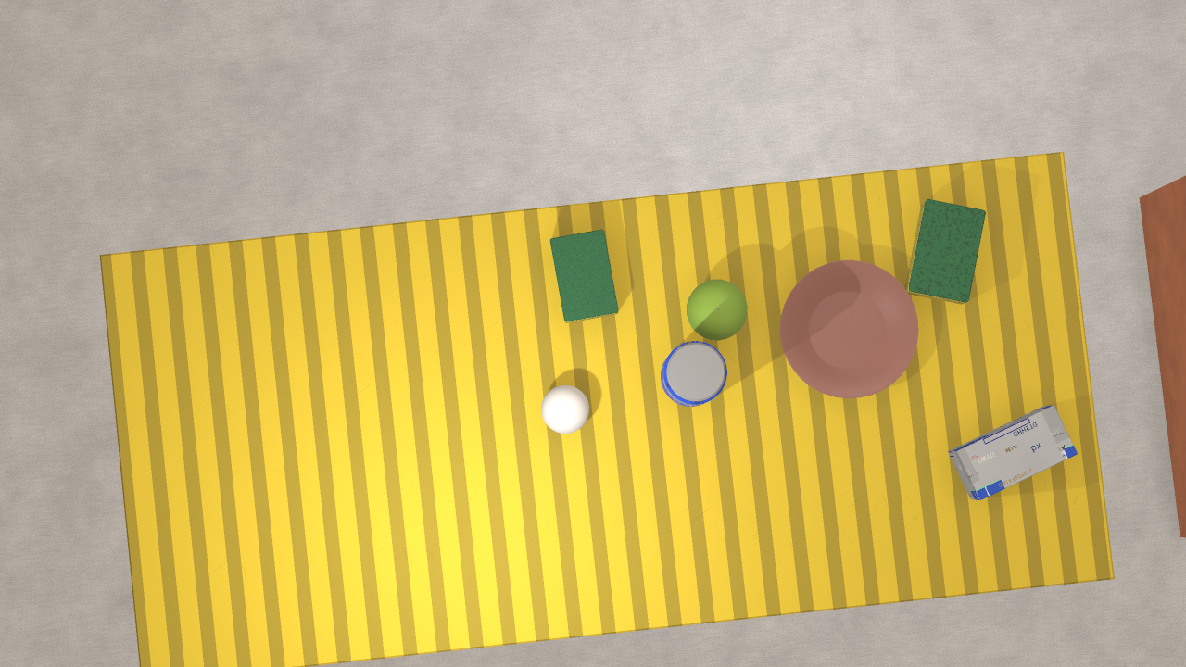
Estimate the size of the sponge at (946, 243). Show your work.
True span ~ 11.3 cm
Endpoints: (936, 298), (954, 204)
Span in the image = sqrt((954 - 936)**2 + (298 - 204)**2) = 96 px
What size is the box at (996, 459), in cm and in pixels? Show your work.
True span ~ 13.3 cm
Endpoints: (960, 477), (1064, 427)
Span in the image = sqrt((1064 - 960)**2 + (477 - 427)**2) = 115 px
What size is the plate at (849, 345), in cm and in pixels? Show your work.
True span ~ 16.1 cm
Endpoints: (849, 260), (849, 397)
Span in the image = 397 - 260 = 137 px
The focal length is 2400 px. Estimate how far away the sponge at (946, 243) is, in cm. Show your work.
Depth = focal length * true span / span in the image = 2400 * 11.3 / 96 = 282.5 cm
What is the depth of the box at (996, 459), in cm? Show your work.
Depth = focal length * true span / span in the image = 2400 * 13.3 / 115 = 277.6 cm
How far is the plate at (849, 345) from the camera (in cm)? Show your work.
Depth = focal length * true span / span in the image = 2400 * 16.1 / 137 = 282.0 cm
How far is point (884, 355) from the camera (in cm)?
283.1
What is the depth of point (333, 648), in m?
2.82
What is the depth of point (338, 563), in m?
2.82
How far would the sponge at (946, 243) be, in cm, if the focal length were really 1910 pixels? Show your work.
Depth = focal length * true span / span in the image = 1910 * 11.3 / 96 = 224.8 cm
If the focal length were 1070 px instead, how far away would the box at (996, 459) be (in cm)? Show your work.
Depth = focal length * true span / span in the image = 1070 * 13.3 / 115 = 123.7 cm
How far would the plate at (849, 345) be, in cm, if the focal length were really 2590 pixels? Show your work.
Depth = focal length * true span / span in the image = 2590 * 16.1 / 137 = 304.4 cm
